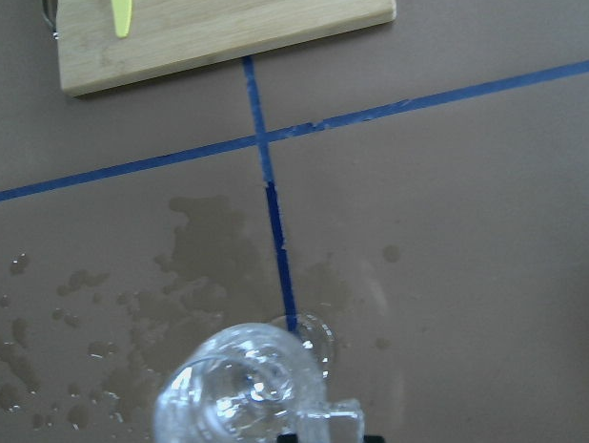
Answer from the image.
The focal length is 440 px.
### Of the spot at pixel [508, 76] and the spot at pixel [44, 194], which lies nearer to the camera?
spot at pixel [508, 76]

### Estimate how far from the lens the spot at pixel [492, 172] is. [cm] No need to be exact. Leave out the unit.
37

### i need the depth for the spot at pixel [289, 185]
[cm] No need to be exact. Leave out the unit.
40

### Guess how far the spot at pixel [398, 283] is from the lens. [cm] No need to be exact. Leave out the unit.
37

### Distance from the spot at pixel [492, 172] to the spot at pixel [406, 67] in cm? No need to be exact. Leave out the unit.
12

